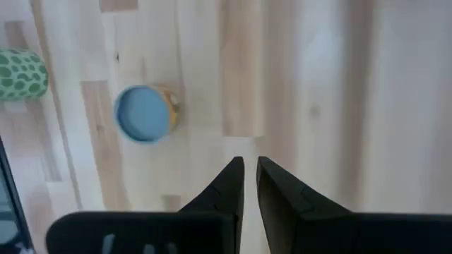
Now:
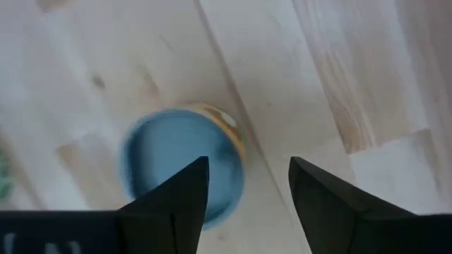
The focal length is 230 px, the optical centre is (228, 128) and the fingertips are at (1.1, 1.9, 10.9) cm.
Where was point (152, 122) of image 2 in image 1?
[137, 89]
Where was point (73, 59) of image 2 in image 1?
[108, 41]
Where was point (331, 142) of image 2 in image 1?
[217, 128]
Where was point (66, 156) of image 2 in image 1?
[85, 88]
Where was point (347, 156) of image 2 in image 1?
[223, 137]
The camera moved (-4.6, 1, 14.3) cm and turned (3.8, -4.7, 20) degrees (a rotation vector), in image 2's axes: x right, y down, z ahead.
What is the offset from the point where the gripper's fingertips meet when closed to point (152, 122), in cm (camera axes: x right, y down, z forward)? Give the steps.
Same point in image 1: (137, 89)
Lens distortion: small
Corrected for the turn = (137, 89) rotated by (-3.8, 4.7, -20) degrees = (153, 134)
Parallax in y = 134 − 122 = 12 px
Pixels from centre = 134 − 128 = 6 px
Depth = (focal length × move down − pixels from centre × move ahead) / parallax = (230 × 1 − 6 × 14.3) / 12 = (230 − 85.8) / 12 = 144.2 / 12 = 12.0 cm
Right of the camera = (x − centre x) × depth / focal length = (152 − 228) × 12.0 / 230 = -4.0 cm
Down from the camera = (y − centre y) × depth / focal length = (122 − 128) × 12.0 / 230 = -0.3 cm
Offset = (right, down, depth) − fingertips = (-4.0, -0.3, 12.0) − (1.1, 1.9, 10.9) = (-5.1, -2.2, 1.1) cm
Would the fingertips close on that exact spot? no
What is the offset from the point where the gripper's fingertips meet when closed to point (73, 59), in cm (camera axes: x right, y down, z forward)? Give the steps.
Same point in image 1: (108, 41)
Lens distortion: small
Corrected for the turn = (108, 41) rotated by (-3.8, 4.7, -20) degrees = (114, 101)
Parallax in y = 101 − 59 = 42 px
Pixels from centre = 101 − 128 = -27 px
Depth = (focal length × move down − pixels from centre × move ahead) / parallax = (230 × 1 − (-27) × 14.3) / 42 = (230 − (-386.1)) / 42 = 616.1 / 42 = 14.7 cm
Right of the camera ≈ -10.1 cm
Down from the camera ≈ -4.5 cm
Offset = (right, down, depth) − fingertips = (-10.1, -4.5, 14.7) − (1.1, 1.9, 10.9) = (-11.2, -6.4, 3.8) cm
Would the fingertips close on that exact spot? no
